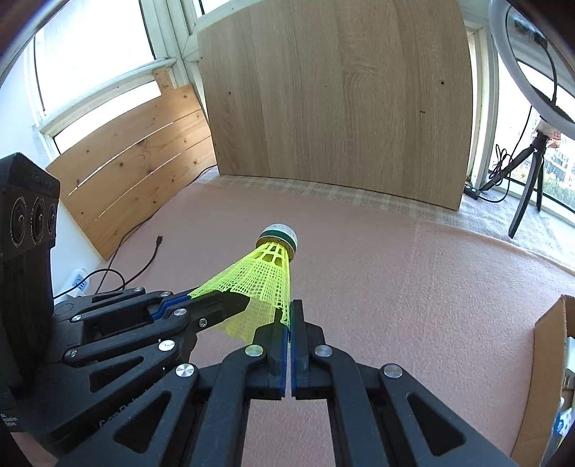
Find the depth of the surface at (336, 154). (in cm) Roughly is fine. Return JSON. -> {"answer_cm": 36}
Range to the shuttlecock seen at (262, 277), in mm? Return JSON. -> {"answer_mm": 114}
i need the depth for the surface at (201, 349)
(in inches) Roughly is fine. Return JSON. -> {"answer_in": 9}
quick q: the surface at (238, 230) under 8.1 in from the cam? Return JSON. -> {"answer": false}
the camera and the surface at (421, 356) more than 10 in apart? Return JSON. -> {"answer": false}
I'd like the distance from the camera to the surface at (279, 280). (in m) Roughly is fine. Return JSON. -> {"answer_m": 0.12}
